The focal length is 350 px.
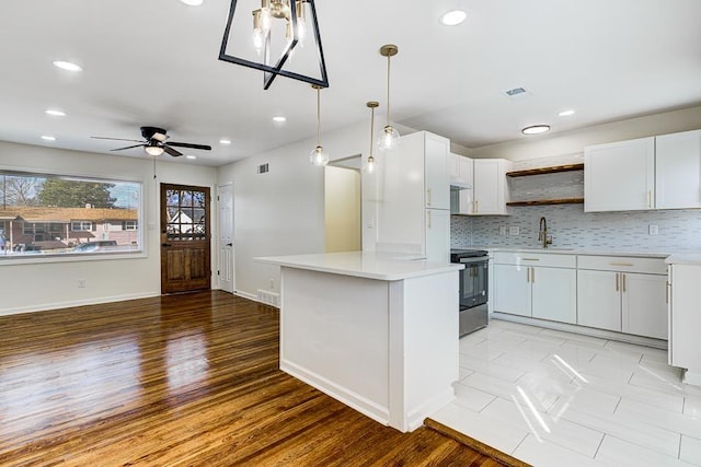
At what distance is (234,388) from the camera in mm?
2615

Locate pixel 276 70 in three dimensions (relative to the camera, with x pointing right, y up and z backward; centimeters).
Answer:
(-31, 69, -148)

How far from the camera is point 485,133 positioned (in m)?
4.55

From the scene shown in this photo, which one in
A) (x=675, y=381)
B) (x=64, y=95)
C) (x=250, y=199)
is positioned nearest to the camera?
(x=675, y=381)

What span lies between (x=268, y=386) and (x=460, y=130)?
3.61 meters

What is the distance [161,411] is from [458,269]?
7.20 feet

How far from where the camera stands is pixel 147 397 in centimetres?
249

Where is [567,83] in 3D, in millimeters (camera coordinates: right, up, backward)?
(1854, 1280, -3000)

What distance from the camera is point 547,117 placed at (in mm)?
3879

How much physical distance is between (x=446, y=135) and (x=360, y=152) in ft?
4.25

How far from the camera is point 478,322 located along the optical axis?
159 inches

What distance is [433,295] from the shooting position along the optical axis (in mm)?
2285

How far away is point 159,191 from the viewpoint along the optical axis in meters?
6.29

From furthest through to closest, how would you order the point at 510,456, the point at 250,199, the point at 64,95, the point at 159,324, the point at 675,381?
the point at 250,199 > the point at 159,324 > the point at 64,95 > the point at 675,381 > the point at 510,456

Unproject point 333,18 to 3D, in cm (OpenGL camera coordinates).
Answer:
(-10, 127, -207)

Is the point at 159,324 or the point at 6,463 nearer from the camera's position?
the point at 6,463

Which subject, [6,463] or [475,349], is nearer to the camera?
[6,463]

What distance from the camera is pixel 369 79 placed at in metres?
2.91

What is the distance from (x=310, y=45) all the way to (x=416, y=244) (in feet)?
6.80

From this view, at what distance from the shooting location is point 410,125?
4168mm

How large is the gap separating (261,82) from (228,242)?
4263mm

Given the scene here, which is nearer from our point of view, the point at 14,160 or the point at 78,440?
the point at 78,440

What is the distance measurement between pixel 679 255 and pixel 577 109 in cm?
167
